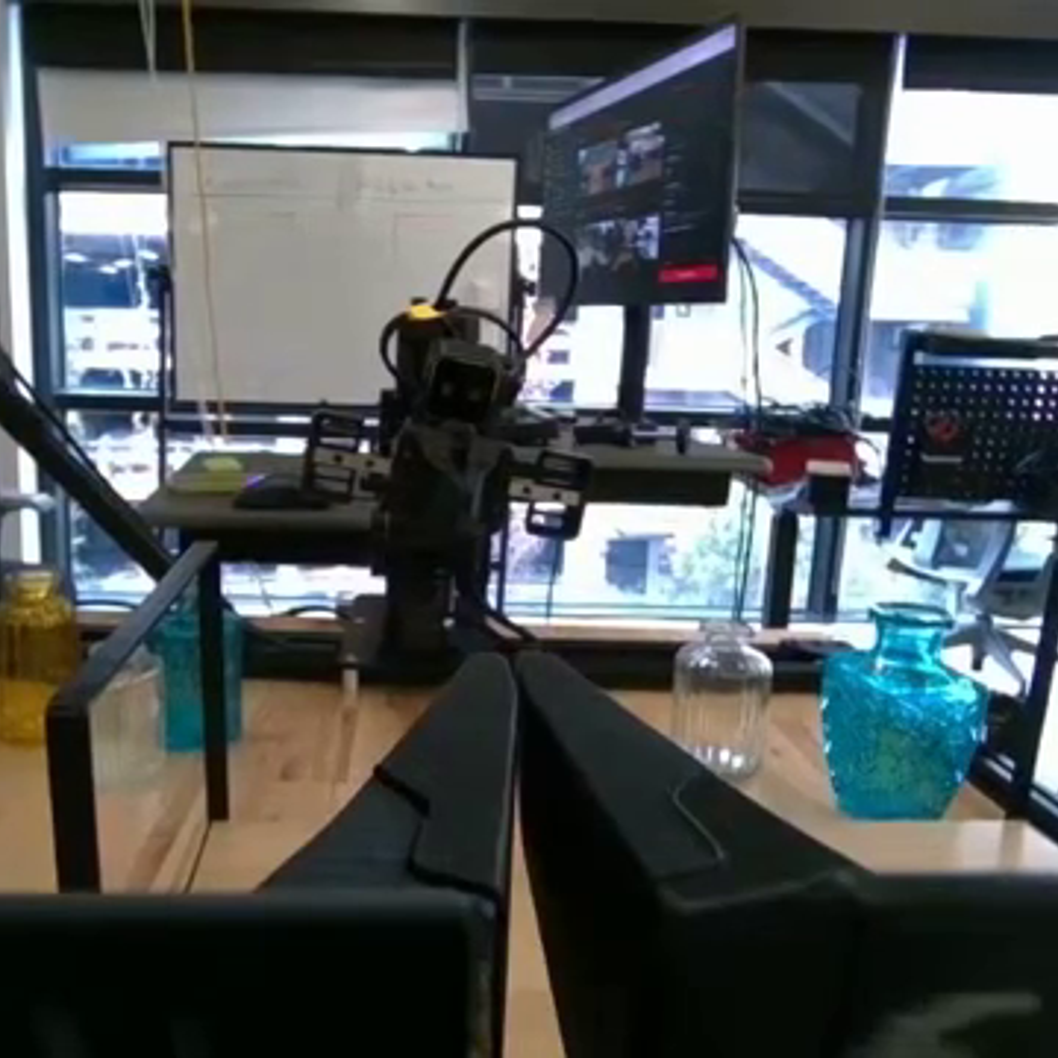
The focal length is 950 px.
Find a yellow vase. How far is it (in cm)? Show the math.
Position in the image: (36, 650)
Opposite edges: (35, 571), (35, 742)
Apparent span = 742 - 571 = 171 px
Actual span ≈ 11.4 cm
Distance from the camera = focal length × actual span / apparent span = 950 × 11.4 / 171 = 63.3 cm
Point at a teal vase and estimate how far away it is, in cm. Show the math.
Position in the image: (906, 709)
Opposite edges: (905, 603), (905, 818)
Apparent span = 818 - 603 = 215 px
Actual span ≈ 12.4 cm
Distance from the camera = focal length × actual span / apparent span = 950 × 12.4 / 215 = 54.8 cm
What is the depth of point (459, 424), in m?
0.621
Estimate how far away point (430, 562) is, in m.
0.772
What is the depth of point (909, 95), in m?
3.516
